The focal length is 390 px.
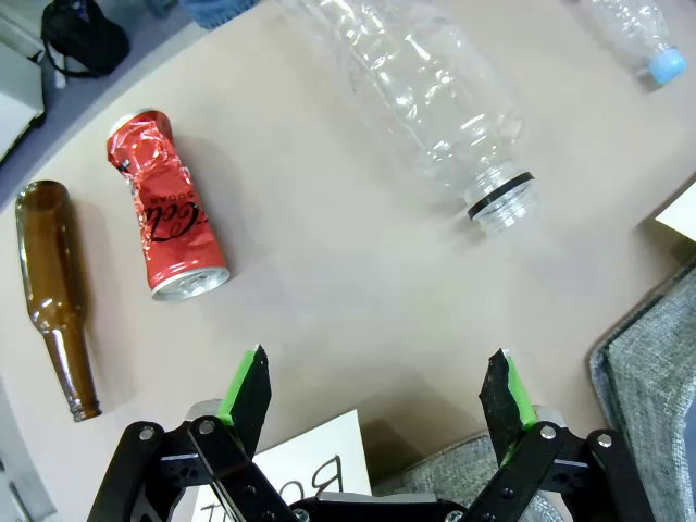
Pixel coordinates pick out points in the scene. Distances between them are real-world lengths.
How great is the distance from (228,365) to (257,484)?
18.4 centimetres

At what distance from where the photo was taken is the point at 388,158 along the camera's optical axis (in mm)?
248

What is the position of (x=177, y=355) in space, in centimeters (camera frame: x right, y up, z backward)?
(-12.2, -6.3, -26.1)

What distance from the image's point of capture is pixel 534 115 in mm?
235

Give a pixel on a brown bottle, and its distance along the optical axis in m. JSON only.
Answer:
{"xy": [54, 294], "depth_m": 0.239}

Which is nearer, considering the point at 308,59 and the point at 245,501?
the point at 245,501

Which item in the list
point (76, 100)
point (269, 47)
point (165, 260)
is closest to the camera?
point (165, 260)

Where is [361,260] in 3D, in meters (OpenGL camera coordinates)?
(0.009, 0.004, -0.246)

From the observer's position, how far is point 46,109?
1228 millimetres

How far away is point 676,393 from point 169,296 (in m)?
0.303

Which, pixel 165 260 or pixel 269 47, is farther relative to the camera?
pixel 269 47

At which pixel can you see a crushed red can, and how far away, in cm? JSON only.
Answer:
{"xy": [165, 212], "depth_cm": 22.1}

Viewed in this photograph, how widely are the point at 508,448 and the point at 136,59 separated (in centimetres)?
155.7

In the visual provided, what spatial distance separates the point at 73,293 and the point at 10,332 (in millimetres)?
151

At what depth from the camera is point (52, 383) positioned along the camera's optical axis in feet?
0.924

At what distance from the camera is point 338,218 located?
25.0cm

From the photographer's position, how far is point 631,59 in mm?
224

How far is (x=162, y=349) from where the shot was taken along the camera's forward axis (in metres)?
0.263

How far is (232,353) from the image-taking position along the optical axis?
0.254 m
